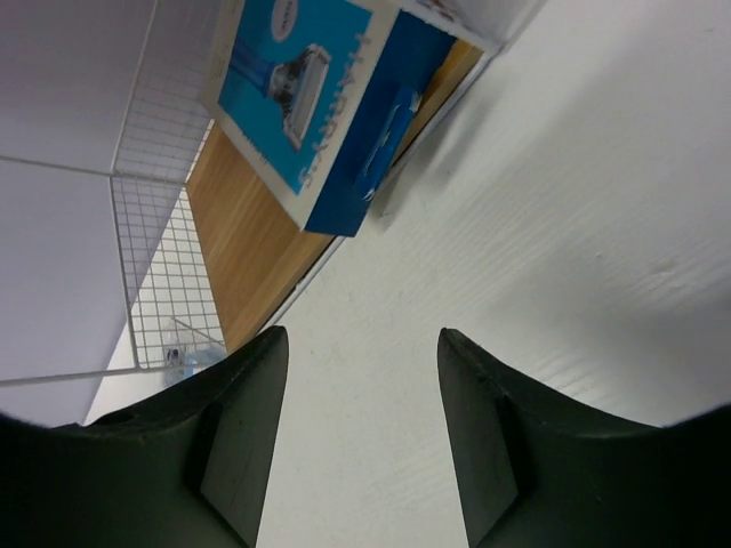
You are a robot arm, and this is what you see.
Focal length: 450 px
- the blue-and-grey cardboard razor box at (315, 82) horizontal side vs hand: Left
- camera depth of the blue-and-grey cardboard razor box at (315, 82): 219 millimeters
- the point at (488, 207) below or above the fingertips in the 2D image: Above
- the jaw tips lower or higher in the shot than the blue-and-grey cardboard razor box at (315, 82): Lower
